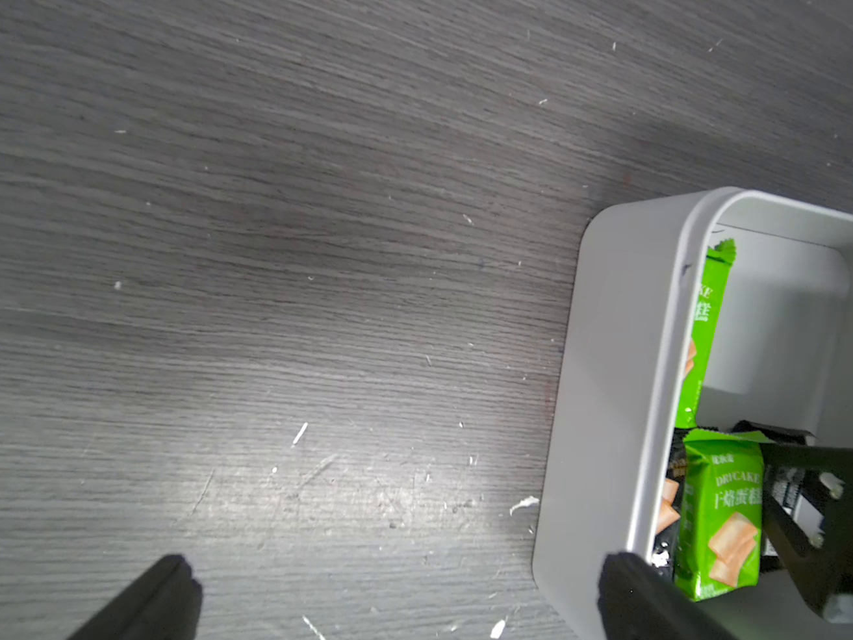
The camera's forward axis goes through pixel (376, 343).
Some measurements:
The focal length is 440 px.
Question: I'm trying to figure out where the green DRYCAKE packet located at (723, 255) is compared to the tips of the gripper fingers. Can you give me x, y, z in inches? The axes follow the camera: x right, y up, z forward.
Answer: (5.6, 3.3, 3.4)

